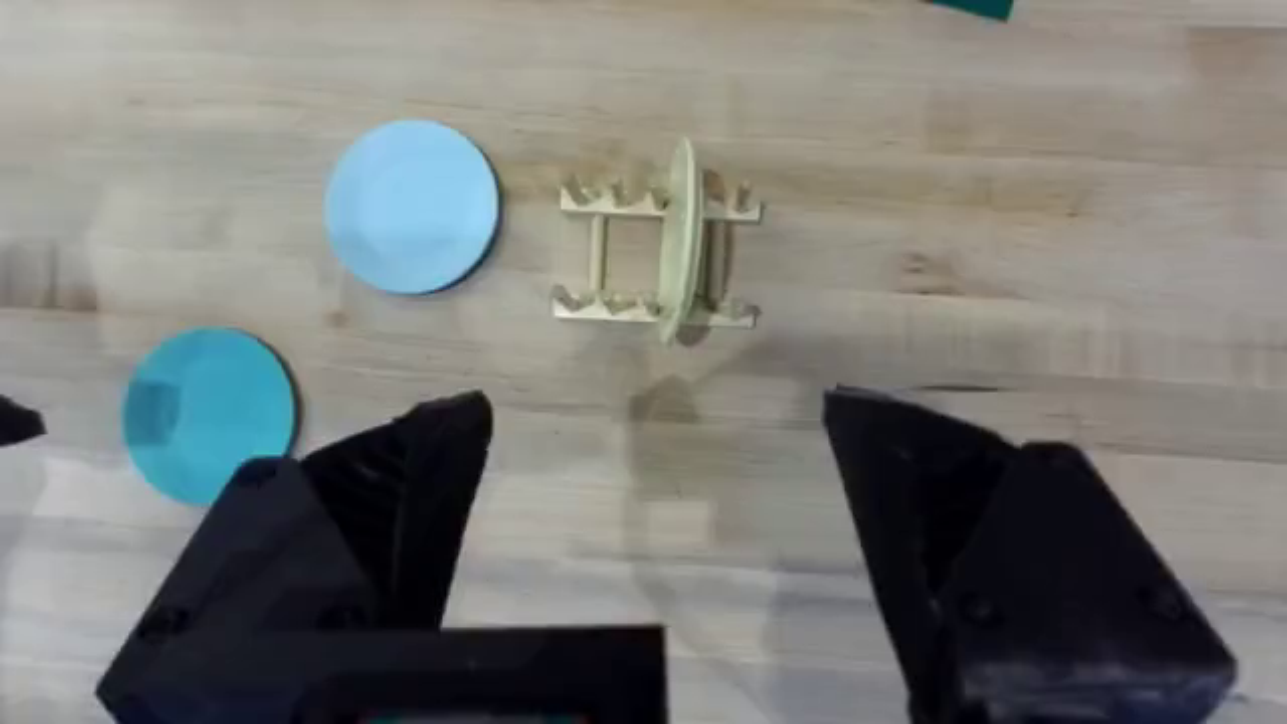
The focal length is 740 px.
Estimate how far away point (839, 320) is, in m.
0.47
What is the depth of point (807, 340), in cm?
46.9
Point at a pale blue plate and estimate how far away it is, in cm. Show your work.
Pixel: (413, 194)
Edge pixels: (326, 207), (497, 207)
Size in the image = 497 - 326 = 171 px
True size ≈ 11.4 cm
Distance from the camera = focal length * true size / size in the image = 740 * 11.4 / 171 = 49.3 cm
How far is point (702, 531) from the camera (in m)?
0.47
